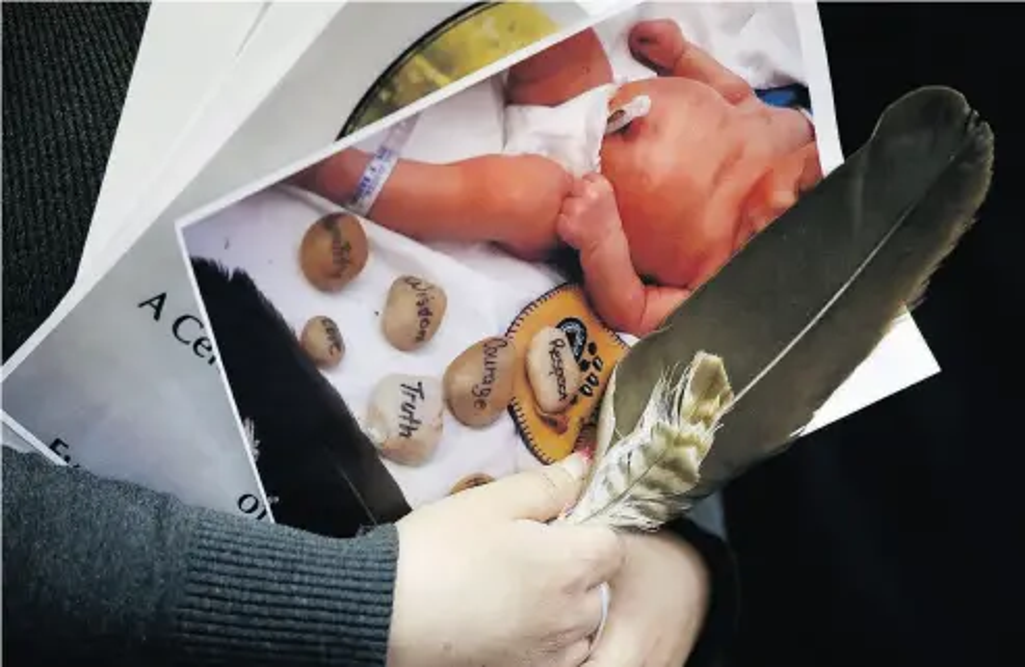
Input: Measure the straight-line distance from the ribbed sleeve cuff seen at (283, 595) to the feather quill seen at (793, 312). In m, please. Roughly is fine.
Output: 0.22 m
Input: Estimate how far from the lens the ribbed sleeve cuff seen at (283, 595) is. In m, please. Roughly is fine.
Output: 0.66 m
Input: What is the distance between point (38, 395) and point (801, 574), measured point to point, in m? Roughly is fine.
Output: 0.41 m
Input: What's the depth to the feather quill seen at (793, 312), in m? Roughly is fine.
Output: 0.72 m
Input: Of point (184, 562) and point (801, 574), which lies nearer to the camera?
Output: point (184, 562)
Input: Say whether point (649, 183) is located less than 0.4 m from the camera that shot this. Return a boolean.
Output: false
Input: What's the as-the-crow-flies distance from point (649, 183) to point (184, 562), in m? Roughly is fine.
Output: 0.24 m
